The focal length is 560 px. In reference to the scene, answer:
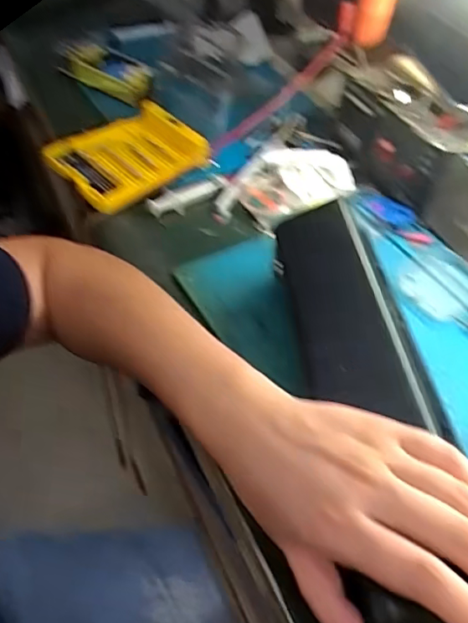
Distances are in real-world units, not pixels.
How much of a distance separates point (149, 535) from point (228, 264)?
0.289m

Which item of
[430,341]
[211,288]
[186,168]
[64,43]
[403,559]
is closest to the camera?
[403,559]

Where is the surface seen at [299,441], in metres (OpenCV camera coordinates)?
(0.034, 0.067, 0.285)

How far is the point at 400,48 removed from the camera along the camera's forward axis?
58.1cm

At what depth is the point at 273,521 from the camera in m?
0.284

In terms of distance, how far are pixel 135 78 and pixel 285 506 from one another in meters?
0.560

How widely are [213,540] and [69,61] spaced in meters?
0.571

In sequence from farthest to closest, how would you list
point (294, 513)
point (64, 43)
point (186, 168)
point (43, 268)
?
point (64, 43) > point (186, 168) > point (43, 268) > point (294, 513)

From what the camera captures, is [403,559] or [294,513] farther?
[294,513]

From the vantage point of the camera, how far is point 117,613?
527mm

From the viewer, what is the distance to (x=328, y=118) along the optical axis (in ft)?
2.237

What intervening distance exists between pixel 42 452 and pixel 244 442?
38.34 inches

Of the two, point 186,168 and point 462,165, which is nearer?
point 462,165

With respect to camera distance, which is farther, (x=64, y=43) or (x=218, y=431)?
(x=64, y=43)

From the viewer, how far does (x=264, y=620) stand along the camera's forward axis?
0.444m

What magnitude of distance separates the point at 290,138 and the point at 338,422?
43.4 centimetres

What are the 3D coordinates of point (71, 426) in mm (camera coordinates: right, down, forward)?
(-345, 244, 1190)

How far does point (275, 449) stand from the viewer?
28.5cm

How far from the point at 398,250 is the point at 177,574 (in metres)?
0.377

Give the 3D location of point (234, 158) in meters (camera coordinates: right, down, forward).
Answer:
(0.001, -0.171, 0.623)

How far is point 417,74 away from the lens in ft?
1.867

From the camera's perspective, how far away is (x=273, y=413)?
0.304 metres

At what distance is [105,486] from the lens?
44.72 inches
